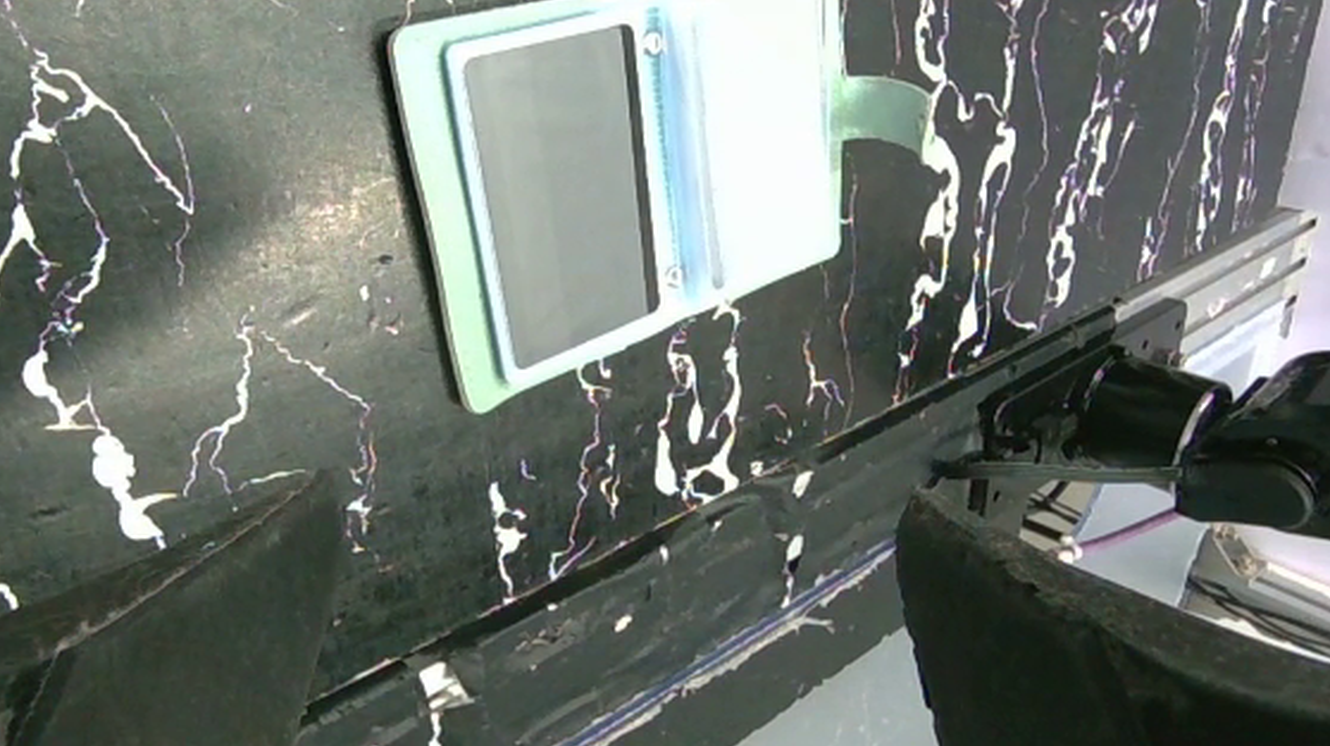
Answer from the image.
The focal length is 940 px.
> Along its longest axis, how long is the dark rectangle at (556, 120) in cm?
8.4
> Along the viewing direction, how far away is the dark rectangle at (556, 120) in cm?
24.6
